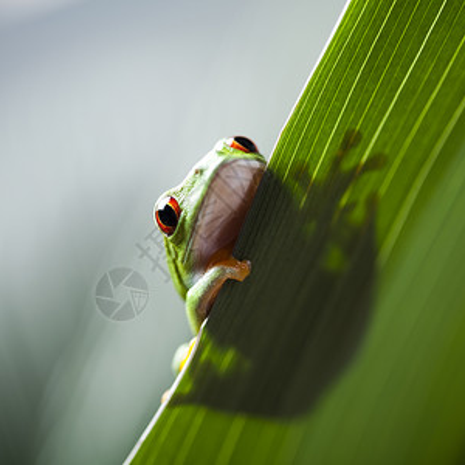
Can you tell how far the tree frog is from the camera? Reply in plain English.
Answer:
It's 66 millimetres away.
Let me know the depth of point [211, 228]. Reply in plain English.
Answer:
Depth: 67 millimetres.
Depth estimate for point [400, 394], please. Reply in plain English.
Answer:
Approximately 38 millimetres.
the depth at point [354, 19]? Reply in plain English.
Answer:
44 millimetres from the camera.
Any idea how far point [368, 179] is from point [354, 19]? Reply in plain English.
Answer:
Around 13 millimetres, point to point.
How far away from the viewer does point [368, 179] sit? Reply in plain English.
Answer:
43 millimetres from the camera.
